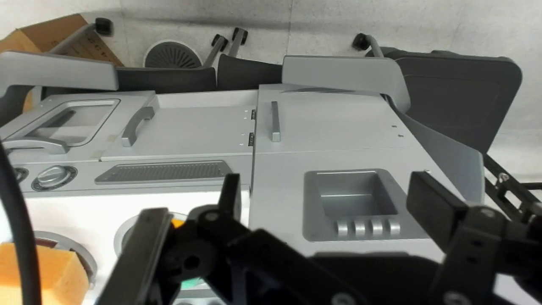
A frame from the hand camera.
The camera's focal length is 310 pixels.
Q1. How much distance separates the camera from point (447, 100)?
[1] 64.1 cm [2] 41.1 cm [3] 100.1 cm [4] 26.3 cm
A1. [3] 100.1 cm

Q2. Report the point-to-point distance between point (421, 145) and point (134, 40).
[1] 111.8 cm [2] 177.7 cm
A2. [1] 111.8 cm

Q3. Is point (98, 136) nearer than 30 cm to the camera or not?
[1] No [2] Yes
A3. [1] No

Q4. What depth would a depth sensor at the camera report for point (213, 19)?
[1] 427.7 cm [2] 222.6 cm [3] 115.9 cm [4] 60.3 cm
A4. [3] 115.9 cm

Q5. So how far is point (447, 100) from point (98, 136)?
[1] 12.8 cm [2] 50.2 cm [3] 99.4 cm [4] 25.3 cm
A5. [3] 99.4 cm

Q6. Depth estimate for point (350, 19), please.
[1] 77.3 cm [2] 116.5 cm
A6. [2] 116.5 cm

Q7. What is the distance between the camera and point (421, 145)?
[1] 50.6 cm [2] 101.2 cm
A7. [1] 50.6 cm

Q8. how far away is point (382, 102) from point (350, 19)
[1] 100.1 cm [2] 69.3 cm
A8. [2] 69.3 cm

